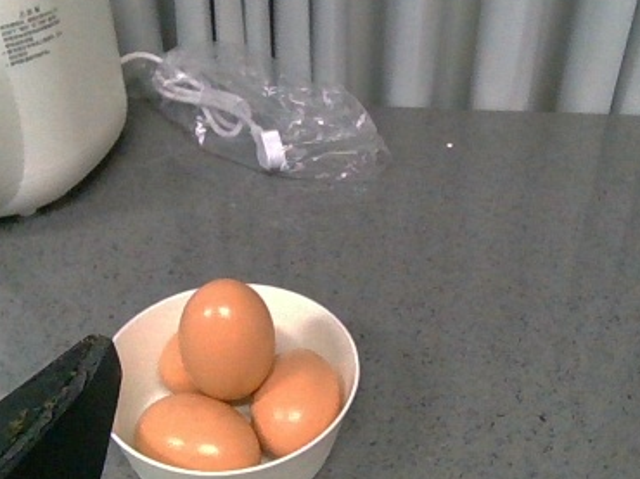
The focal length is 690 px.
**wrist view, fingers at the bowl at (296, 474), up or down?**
down

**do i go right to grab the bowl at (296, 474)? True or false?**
false

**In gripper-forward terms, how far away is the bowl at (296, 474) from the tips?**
4.5 inches

